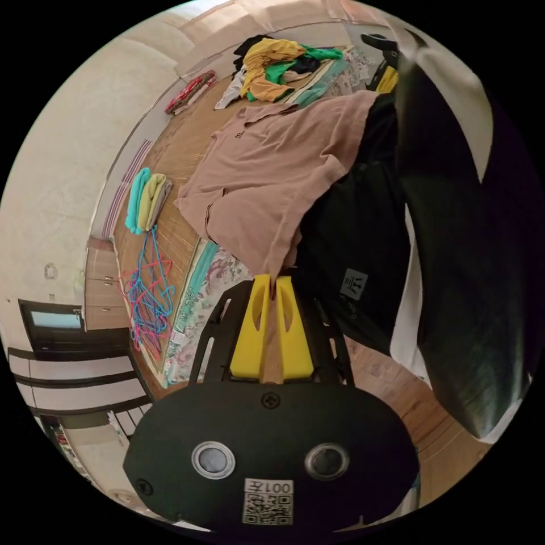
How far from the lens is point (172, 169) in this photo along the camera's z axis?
541 millimetres

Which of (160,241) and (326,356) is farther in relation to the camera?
(160,241)

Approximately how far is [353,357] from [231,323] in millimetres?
759

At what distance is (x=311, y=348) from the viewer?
7.0 cm

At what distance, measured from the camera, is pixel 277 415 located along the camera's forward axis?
4.1 centimetres

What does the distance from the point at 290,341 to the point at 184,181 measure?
24.28 inches

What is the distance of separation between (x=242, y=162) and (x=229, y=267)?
0.279 meters

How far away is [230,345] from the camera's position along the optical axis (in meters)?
0.070

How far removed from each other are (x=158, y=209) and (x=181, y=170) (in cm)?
17.9

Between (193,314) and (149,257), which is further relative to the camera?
(149,257)

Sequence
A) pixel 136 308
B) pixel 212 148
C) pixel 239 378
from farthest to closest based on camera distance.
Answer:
pixel 136 308, pixel 212 148, pixel 239 378

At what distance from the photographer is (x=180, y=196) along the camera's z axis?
0.429m

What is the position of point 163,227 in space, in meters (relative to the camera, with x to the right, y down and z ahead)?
(-0.407, -0.178, 0.475)

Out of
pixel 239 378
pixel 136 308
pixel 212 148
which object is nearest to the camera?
pixel 239 378

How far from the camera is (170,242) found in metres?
0.429

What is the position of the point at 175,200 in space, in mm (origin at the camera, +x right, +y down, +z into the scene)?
(-356, -269, 459)

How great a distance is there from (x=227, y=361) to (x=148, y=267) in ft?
2.106

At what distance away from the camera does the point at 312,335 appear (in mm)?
76

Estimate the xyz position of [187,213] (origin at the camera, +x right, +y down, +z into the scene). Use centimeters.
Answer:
(-24.7, -17.7, 38.5)

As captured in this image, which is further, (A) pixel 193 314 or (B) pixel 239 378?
(A) pixel 193 314

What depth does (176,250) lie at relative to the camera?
405 millimetres

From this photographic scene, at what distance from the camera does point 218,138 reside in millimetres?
393

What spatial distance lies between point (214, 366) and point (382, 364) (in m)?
0.810
